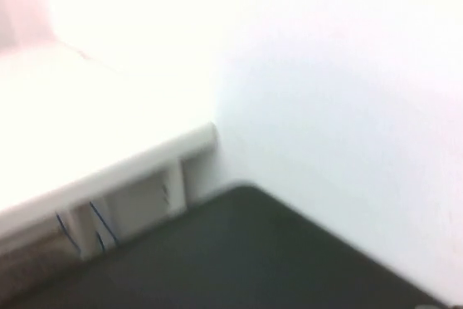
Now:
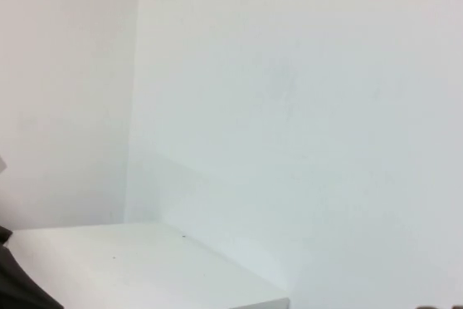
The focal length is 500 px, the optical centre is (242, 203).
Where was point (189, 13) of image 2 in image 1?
out of view
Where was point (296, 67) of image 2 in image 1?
out of view
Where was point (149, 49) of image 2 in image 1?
out of view
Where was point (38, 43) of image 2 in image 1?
out of view
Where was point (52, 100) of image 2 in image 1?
out of view
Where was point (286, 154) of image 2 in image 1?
out of view
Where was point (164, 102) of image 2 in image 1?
out of view
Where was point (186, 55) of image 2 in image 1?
out of view
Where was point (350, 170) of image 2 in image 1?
out of view
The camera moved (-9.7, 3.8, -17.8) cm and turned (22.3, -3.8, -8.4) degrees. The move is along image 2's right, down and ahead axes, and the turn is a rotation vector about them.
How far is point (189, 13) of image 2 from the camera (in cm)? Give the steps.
In image 1: out of view, so can't triangulate
Depth by eye ~ 111.0 cm
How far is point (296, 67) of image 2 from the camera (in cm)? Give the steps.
In image 1: out of view, so can't triangulate
Depth by eye ~ 85.4 cm
